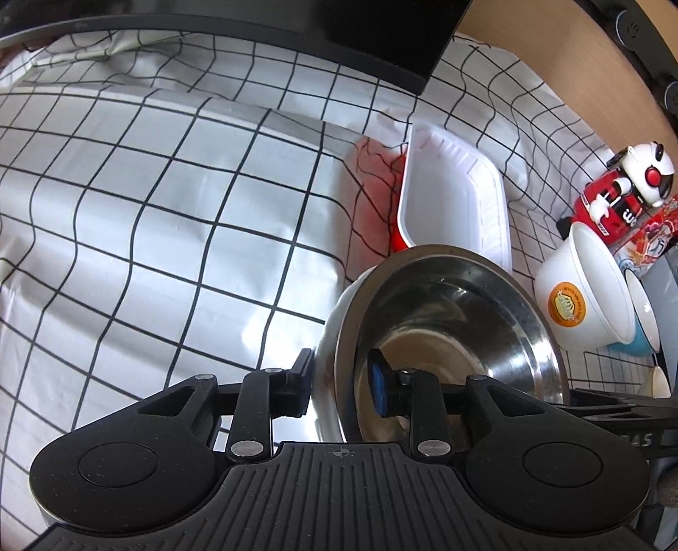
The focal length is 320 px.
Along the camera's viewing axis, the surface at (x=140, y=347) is 0.15 metres out.
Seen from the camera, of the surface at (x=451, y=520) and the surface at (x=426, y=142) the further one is the surface at (x=426, y=142).
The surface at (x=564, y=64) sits 0.27 metres from the camera.
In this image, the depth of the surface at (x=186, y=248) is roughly 0.17 metres.
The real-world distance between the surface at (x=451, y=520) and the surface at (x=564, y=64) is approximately 0.49 metres.
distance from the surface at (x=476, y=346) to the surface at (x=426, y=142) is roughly 0.23 metres
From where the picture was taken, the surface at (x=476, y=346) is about 0.20 metres away.
